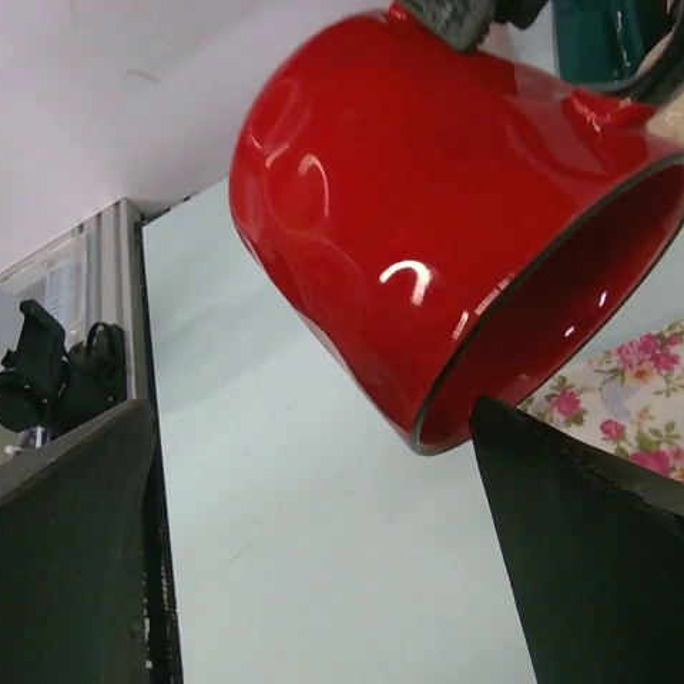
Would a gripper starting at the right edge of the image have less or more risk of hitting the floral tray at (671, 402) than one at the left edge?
more
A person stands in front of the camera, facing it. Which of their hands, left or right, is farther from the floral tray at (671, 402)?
right
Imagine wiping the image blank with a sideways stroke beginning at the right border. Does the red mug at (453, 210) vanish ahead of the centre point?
yes
